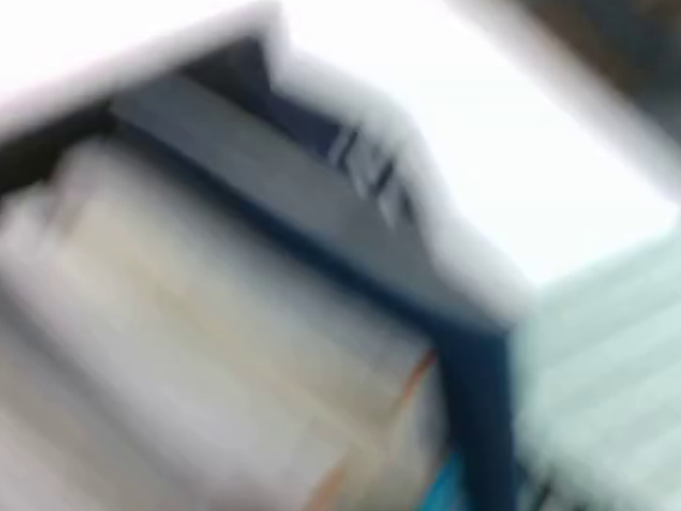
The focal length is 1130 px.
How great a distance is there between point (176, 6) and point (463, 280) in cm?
40.2

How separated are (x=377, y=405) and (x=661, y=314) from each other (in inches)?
19.75

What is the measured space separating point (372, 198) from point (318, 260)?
0.108 ft

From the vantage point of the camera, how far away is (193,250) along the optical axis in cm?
40.2

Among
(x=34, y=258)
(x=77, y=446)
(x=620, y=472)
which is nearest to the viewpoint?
(x=77, y=446)

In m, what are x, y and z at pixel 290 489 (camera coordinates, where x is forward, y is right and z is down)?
(0.322, -0.014, 0.067)

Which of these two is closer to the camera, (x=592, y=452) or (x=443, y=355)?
(x=443, y=355)

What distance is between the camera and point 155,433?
0.30m

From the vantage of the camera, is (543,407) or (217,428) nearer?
(217,428)

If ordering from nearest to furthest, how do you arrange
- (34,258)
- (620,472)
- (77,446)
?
(77,446), (34,258), (620,472)

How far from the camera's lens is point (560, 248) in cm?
82.4

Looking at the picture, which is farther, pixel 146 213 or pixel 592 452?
pixel 592 452

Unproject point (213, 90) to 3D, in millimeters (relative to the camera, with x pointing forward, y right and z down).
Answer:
(487, -53, -70)

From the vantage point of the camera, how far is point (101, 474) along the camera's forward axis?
291 millimetres

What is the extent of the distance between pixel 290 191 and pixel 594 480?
0.35m

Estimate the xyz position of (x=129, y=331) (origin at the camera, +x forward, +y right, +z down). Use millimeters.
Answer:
(351, -65, 23)

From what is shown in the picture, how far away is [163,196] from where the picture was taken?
431 mm

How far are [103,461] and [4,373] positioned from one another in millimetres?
48

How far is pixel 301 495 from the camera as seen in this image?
0.32 m

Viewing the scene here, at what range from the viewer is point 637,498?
0.66m

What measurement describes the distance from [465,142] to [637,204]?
15.4cm

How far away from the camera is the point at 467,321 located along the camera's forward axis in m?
0.34

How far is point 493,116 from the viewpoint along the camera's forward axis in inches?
31.21
